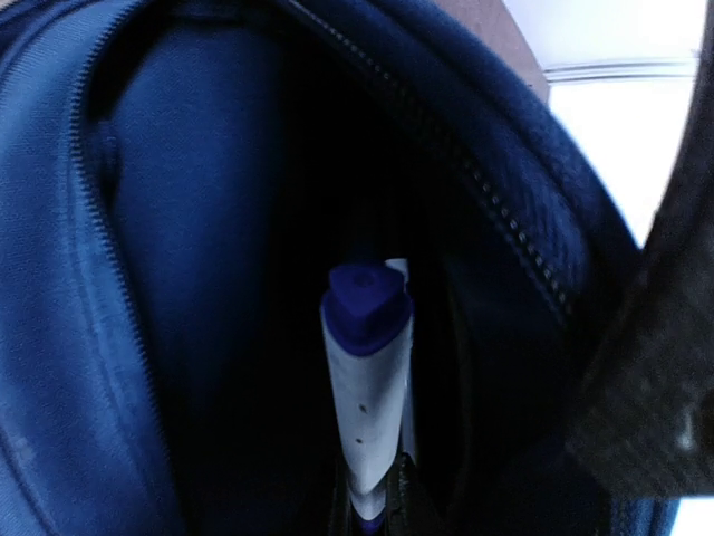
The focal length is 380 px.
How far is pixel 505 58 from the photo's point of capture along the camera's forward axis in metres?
0.431

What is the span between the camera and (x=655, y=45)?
432 millimetres

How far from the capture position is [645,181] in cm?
46.3

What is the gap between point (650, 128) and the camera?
46.8 cm

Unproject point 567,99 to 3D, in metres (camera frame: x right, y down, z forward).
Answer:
(0.378, -0.305, 0.583)

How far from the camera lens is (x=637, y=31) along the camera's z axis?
0.425 metres

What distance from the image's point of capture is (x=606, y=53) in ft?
1.682

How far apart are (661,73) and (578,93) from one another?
16.9 centimetres

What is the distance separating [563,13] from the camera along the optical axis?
1.479 feet

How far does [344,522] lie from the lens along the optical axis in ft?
0.198

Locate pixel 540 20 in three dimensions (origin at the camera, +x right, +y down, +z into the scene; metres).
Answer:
(0.286, -0.393, 0.473)

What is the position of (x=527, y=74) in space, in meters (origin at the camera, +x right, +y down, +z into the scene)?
(0.251, -0.291, 0.489)

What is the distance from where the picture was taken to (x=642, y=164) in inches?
18.52
